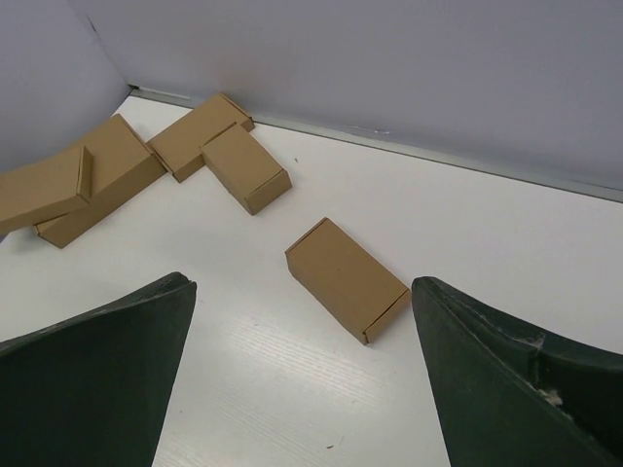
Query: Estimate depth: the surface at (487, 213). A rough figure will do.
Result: 25in
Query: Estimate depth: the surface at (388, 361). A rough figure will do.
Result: 21in
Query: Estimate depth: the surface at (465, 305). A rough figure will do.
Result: 4in
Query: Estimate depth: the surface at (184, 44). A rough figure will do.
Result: 31in
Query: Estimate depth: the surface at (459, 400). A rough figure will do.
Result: 4in
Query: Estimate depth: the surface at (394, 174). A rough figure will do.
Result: 28in
